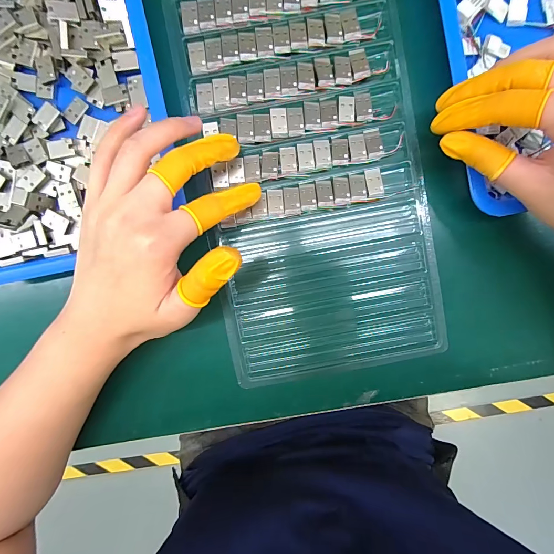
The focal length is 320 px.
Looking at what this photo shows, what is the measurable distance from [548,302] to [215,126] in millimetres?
294

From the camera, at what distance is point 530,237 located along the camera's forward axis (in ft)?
0.794

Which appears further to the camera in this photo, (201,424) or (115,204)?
(201,424)

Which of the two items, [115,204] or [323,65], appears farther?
[323,65]

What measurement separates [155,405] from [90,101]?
0.763 feet

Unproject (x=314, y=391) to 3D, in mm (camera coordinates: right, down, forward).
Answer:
(32, 93, 256)

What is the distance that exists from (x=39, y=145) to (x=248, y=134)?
0.492ft

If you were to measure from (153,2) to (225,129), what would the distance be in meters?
0.102

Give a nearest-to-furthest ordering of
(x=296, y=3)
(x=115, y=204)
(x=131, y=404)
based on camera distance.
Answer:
(x=115, y=204) < (x=296, y=3) < (x=131, y=404)

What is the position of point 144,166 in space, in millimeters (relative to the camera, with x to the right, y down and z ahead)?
(-73, -62, 181)

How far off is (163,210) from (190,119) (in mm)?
60

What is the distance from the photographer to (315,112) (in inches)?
8.99

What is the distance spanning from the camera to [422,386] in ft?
0.809

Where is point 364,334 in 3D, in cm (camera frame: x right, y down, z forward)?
(7.2, 4.7, 25.3)

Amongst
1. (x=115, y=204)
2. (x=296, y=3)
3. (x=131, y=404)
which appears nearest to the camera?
(x=115, y=204)

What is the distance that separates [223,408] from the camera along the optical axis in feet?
0.858

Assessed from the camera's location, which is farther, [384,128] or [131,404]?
[131,404]

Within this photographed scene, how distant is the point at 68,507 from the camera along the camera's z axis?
102.8 cm

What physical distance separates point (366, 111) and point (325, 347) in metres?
0.182

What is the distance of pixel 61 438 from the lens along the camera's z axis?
23.4 centimetres

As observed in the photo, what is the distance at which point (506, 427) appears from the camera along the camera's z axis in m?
1.003

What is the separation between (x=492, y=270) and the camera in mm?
244

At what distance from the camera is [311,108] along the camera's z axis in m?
0.228
